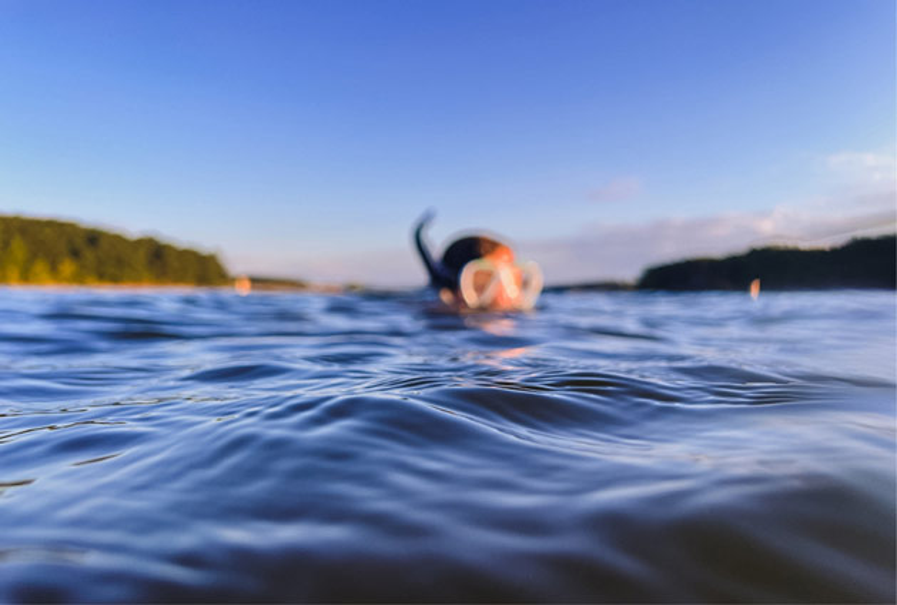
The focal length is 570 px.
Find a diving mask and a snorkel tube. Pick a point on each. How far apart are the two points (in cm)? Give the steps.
Diving mask: pixel (499, 284), depth ≈ 108.0 cm
Snorkel tube: pixel (428, 260), depth ≈ 110.4 cm
Offset in the image plane ≈ 14.4 cm
Depth offset = 110.4 - 108.0 = 2.4 cm
Straight-line distance = sqrt(offset in the image plane^2 + depth offset^2) = sqrt(14.4^2 + 2.4^2) = 14.6 cm
